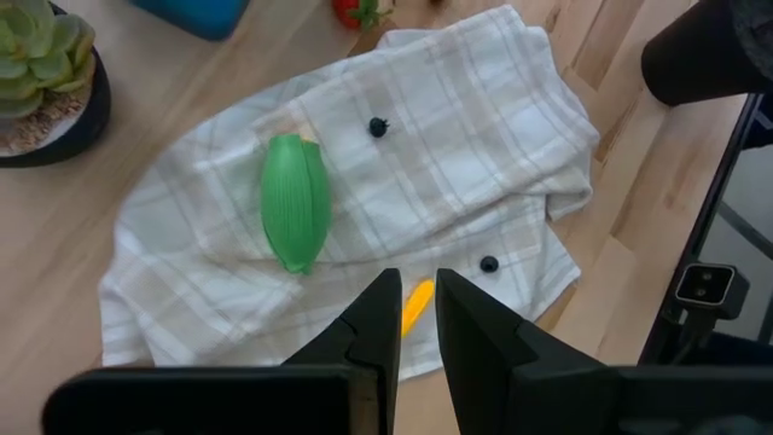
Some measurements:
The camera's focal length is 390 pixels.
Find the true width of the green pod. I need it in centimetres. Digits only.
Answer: 4.4
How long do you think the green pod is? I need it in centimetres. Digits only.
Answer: 9.0
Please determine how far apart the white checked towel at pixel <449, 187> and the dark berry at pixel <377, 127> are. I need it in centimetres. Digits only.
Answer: 7.9
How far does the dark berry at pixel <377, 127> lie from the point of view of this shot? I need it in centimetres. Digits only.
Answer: 29.9
